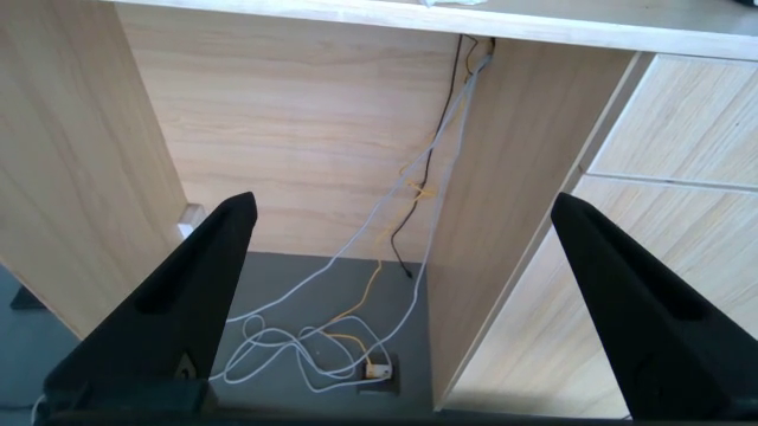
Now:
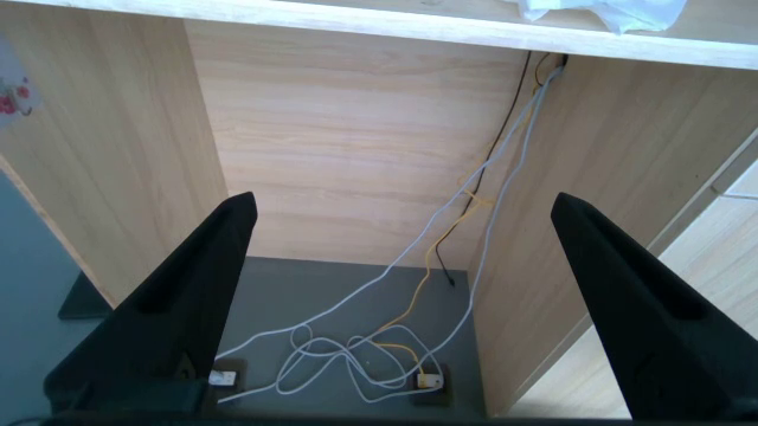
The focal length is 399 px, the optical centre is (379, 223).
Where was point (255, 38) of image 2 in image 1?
[189, 28]
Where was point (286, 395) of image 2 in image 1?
[233, 385]
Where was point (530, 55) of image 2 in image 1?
[460, 42]
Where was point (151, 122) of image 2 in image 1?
[76, 109]
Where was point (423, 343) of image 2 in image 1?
[374, 334]
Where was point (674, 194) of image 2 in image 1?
[556, 176]
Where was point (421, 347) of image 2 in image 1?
[372, 337]
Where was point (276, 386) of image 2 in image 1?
[224, 375]
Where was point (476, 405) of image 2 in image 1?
[423, 395]
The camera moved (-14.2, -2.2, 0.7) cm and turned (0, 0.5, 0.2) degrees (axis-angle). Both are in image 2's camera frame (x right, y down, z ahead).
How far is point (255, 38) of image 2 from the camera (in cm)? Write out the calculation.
Same point in image 1: (189, 28)
Lens distortion: small
Without the rotation = (189, 28) rotated by (0, -0.5, -0.2) degrees = (184, 28)
Parallax in x = 184 - 255 = -71 px
Pixels from centre = 184 - 379 = -195 px
Depth = (focal length * move right - pixels from centre * move ahead) / parallax = (399 * (-14.2) - (-195) * 0.7) / (-71) = (-5665.8 - (-136.5)) / (-71) = -5529.3 / (-71) = 77.9 cm
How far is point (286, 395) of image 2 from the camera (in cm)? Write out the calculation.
Same point in image 1: (233, 385)
Lens distortion: small
Without the rotation = (233, 385) rotated by (0, -0.5, -0.2) degrees = (230, 386)
Parallax in x = 230 - 286 = -56 px
Pixels from centre = 230 - 379 = -149 px
Depth = (focal length * move right - pixels from centre * move ahead) / parallax = (399 * (-14.2) - (-149) * 0.7) / (-56) = (-5665.8 - (-104.3)) / (-56) = -5561.5 / (-56) = 99.3 cm
